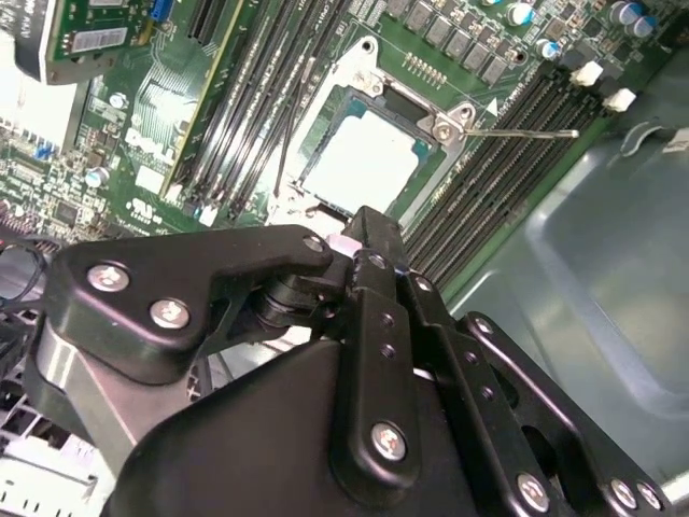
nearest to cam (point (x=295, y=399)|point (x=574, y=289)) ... Point (x=295, y=399).
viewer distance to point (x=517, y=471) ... 68 mm.
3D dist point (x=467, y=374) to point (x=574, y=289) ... 123 mm.
